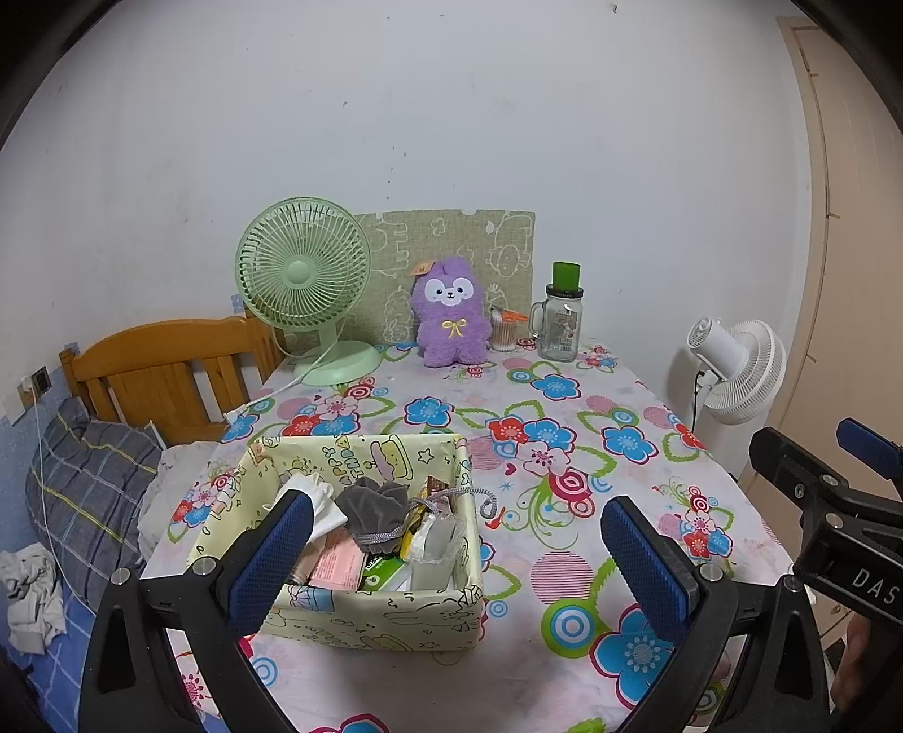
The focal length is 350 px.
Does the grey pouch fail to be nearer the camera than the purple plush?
no
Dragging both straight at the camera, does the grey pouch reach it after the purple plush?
no
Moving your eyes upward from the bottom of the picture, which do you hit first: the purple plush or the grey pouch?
the grey pouch
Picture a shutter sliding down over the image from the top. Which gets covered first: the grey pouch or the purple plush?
the purple plush
